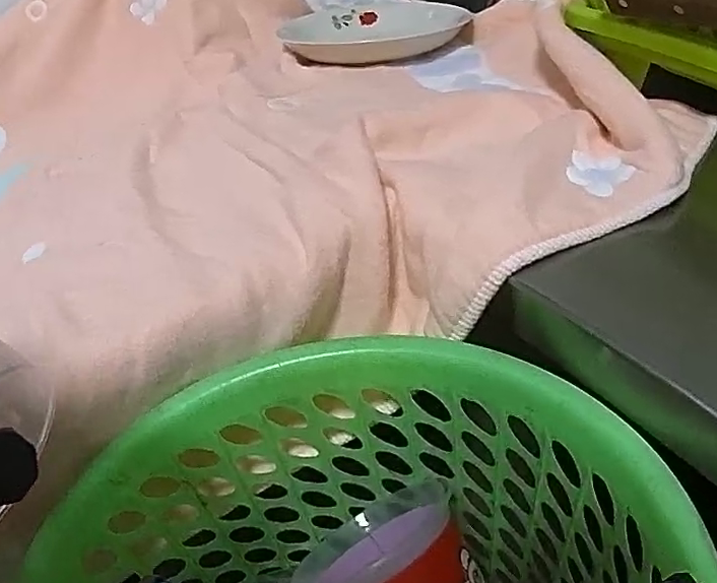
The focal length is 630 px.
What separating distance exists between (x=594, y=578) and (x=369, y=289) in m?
0.169

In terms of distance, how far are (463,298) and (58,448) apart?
19.1 cm

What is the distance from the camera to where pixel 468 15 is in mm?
546

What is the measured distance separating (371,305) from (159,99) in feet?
1.190

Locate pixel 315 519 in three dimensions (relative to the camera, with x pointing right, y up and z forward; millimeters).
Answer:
(-25, -124, 325)

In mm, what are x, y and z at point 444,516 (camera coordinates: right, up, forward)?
(39, -102, 270)

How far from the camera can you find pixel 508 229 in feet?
0.889

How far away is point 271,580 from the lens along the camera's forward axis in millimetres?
328

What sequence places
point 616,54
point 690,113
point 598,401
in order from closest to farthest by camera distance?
point 598,401
point 690,113
point 616,54

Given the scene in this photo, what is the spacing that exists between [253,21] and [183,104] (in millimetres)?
143

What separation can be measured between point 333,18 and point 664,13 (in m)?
0.381

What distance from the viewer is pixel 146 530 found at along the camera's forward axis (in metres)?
0.265

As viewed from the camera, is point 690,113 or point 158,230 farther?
point 690,113

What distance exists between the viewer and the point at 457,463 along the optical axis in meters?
0.294

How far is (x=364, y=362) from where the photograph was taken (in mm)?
282

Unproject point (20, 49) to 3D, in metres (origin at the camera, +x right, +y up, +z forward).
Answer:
(-0.364, 0.278, 0.573)

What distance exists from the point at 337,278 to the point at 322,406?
0.200ft

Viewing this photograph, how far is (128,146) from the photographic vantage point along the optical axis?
0.462 meters

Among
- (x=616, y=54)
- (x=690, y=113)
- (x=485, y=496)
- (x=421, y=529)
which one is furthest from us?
(x=616, y=54)

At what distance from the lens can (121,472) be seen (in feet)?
0.838

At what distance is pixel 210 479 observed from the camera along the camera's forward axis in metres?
0.286

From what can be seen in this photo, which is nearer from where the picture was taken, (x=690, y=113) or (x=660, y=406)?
(x=660, y=406)

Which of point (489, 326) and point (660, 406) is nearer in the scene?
point (660, 406)
